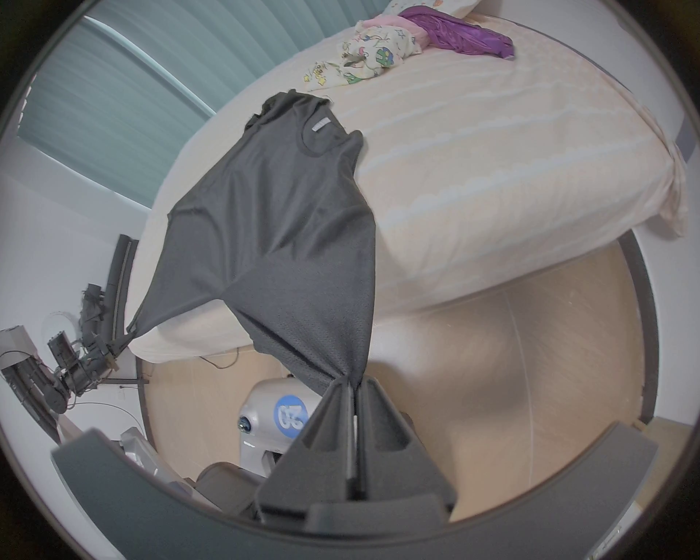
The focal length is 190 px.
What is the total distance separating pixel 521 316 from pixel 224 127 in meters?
1.217

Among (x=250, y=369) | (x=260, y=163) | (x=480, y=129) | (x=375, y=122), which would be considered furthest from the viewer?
(x=250, y=369)

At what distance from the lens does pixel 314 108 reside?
277mm

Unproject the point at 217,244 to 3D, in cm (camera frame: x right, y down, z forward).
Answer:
(-21.0, -5.6, 26.0)

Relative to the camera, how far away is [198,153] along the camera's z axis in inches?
23.33

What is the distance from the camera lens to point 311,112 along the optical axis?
277 millimetres

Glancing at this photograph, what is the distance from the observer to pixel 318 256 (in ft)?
0.585

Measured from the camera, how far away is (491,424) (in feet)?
1.217

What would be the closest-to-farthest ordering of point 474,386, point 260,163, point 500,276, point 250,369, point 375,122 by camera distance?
point 375,122 < point 500,276 < point 260,163 < point 474,386 < point 250,369

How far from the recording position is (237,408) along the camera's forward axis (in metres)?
0.708

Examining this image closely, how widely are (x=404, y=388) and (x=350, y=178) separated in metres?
0.551

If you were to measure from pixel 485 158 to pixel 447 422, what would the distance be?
61.4 cm

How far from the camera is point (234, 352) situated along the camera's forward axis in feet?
2.591

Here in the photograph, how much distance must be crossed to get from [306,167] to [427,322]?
48.9 centimetres

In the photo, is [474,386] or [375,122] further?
[474,386]

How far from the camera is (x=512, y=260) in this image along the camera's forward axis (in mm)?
199

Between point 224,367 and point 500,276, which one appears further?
point 224,367

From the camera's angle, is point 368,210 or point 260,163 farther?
point 260,163

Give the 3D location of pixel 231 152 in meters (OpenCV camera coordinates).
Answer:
(-0.277, -0.299, 0.347)

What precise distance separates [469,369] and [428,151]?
1.750 ft

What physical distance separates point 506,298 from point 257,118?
830 mm

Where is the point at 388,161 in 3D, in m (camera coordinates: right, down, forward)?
(0.043, -0.134, 0.190)

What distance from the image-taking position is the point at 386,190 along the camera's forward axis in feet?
0.596
